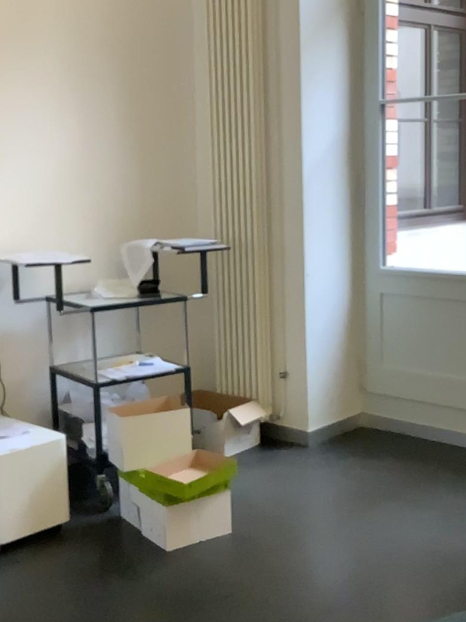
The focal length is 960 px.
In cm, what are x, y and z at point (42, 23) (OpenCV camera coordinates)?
(-93, -141, 469)

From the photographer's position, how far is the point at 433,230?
496 centimetres

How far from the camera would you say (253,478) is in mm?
4695

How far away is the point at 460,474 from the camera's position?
15.2 ft

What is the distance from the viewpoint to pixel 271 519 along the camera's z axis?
13.6 feet

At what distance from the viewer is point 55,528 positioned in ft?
13.4

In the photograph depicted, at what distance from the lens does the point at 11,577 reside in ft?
11.9

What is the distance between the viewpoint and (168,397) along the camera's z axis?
4.47 m

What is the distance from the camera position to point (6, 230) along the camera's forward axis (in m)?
4.64

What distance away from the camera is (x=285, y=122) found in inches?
193

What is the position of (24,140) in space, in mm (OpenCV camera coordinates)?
(-1010, -824, 4664)
